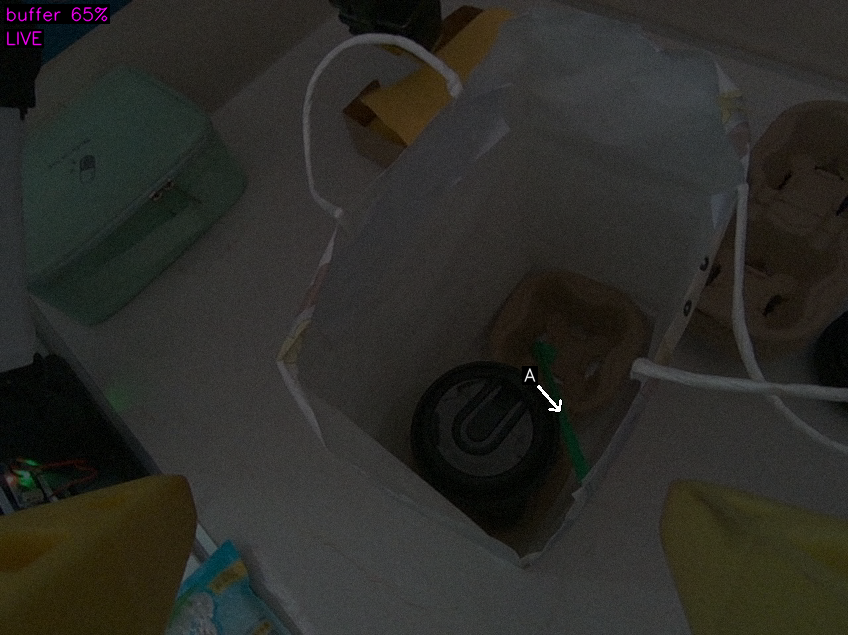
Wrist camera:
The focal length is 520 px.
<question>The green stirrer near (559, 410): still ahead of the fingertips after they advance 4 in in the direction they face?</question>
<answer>Yes.</answer>
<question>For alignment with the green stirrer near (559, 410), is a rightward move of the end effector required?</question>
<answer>Yes.</answer>
